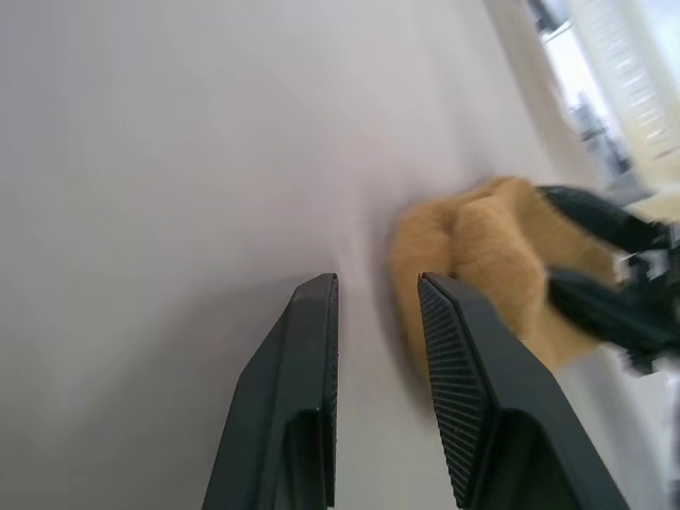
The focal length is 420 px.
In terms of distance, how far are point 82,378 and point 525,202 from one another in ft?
0.63

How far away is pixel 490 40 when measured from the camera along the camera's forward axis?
35.0 centimetres

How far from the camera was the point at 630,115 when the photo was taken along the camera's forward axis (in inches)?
13.37

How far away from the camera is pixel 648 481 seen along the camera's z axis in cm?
27.6

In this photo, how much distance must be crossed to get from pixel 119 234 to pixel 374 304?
2.76 inches

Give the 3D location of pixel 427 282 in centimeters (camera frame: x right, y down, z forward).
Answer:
(2.1, 0.6, 10.1)

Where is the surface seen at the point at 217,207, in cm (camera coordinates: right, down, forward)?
(-2.6, -1.0, 8.8)

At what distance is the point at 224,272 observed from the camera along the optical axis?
83mm

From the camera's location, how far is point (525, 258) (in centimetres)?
13.2

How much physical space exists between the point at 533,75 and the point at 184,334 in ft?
1.50

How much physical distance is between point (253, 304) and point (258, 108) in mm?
53

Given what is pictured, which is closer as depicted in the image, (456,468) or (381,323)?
(456,468)

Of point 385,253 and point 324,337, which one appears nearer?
point 324,337

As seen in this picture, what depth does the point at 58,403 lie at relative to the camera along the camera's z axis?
0.06 m

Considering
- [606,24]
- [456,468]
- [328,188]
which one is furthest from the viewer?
[606,24]

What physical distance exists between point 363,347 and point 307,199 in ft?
0.14

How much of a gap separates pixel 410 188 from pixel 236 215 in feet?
0.28

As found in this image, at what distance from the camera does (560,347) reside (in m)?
0.18

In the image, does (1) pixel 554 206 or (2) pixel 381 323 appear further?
(1) pixel 554 206

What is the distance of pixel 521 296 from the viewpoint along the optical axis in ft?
0.40

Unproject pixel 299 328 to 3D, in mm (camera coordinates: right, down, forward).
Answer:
(-8, 14, 80)

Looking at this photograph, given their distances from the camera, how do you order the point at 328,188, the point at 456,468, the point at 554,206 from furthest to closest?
1. the point at 554,206
2. the point at 328,188
3. the point at 456,468

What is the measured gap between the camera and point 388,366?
11.3 cm
